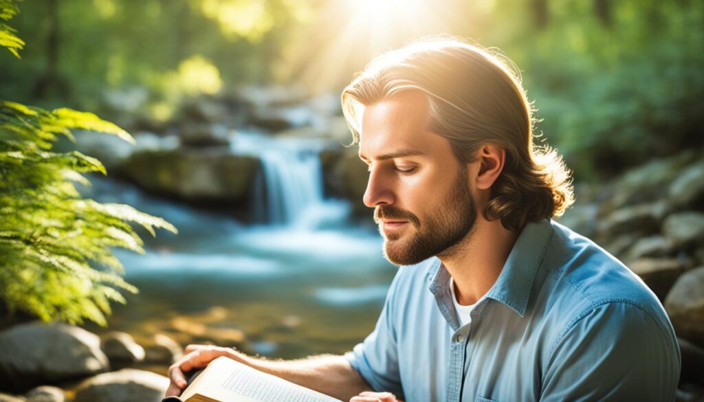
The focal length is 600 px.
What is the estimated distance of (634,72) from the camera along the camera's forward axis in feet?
36.8

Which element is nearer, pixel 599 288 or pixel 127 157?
pixel 599 288

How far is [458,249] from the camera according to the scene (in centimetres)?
199

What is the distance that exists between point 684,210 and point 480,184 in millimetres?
6376

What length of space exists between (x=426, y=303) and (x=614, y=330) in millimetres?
799

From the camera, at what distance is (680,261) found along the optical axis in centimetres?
563

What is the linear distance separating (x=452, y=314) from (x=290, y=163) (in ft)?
37.0

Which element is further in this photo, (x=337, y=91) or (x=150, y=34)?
(x=337, y=91)

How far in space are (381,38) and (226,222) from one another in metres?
17.9

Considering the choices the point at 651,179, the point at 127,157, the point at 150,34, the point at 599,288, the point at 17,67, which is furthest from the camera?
the point at 150,34

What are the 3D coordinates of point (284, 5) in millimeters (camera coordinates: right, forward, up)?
(-3236, 28875, 9460)

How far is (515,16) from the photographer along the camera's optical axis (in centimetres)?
1975

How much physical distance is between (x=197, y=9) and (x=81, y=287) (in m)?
29.4

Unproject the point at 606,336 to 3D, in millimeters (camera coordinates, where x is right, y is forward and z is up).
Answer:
(642, 1511, -342)

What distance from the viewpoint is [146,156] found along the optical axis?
39.3 ft

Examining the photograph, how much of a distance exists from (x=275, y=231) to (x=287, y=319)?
17.8ft

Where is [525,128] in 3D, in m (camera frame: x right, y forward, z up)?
(0.60, 2.06, 0.25)

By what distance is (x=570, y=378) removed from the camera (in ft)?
5.05

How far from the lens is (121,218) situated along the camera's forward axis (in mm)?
2580

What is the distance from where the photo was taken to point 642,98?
1032cm

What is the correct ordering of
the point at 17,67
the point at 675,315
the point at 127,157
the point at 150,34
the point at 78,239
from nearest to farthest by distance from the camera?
the point at 78,239
the point at 675,315
the point at 127,157
the point at 17,67
the point at 150,34

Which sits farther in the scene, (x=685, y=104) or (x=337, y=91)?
(x=337, y=91)

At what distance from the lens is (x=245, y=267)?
887 centimetres
